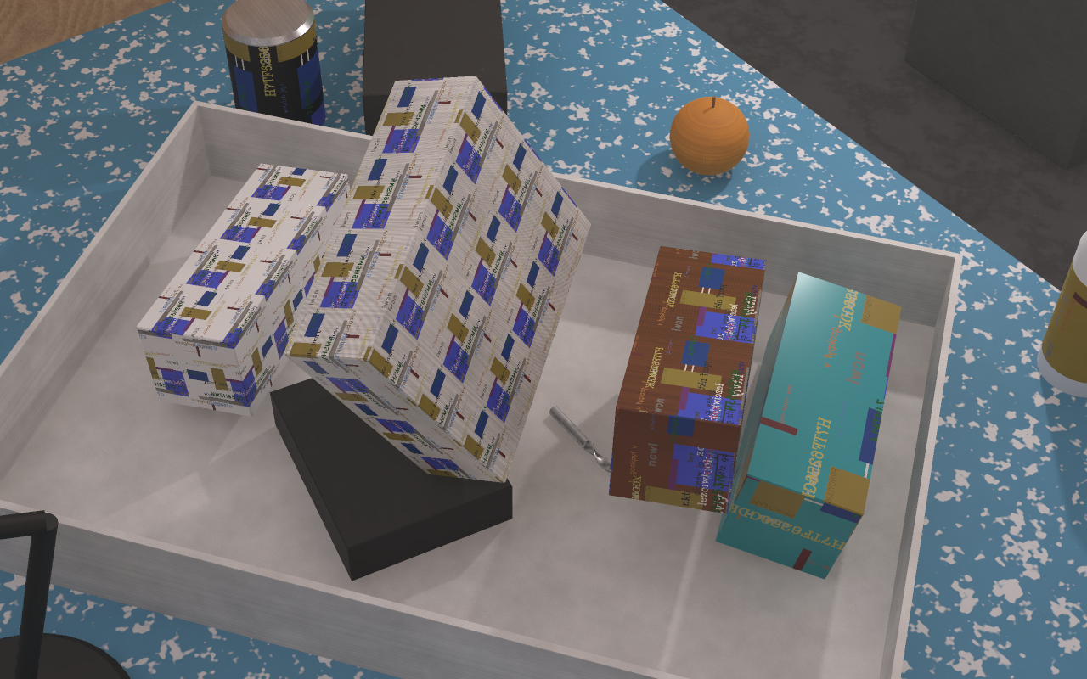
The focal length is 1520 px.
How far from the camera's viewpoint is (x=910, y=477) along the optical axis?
40.85 inches

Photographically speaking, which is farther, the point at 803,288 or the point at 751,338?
the point at 803,288

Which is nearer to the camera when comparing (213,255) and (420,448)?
(420,448)

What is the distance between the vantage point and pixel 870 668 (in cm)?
93.4

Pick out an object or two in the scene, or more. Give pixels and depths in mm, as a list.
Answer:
- box (687,381): 914 mm

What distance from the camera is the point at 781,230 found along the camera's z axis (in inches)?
43.78

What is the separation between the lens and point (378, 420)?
0.920m

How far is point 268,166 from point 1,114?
1.001 ft

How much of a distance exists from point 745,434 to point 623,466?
147 mm

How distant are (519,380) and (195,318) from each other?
22.6 centimetres

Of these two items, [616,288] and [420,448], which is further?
[616,288]

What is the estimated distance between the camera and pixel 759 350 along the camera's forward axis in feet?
3.665

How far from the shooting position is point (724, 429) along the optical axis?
883mm

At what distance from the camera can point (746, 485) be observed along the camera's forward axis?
3.063ft

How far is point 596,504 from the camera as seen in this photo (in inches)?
40.07

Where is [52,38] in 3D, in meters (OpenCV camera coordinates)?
(-0.442, -0.271, 1.365)

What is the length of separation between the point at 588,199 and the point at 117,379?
0.370m

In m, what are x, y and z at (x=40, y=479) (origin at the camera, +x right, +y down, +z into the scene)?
(-0.341, 0.095, 1.026)
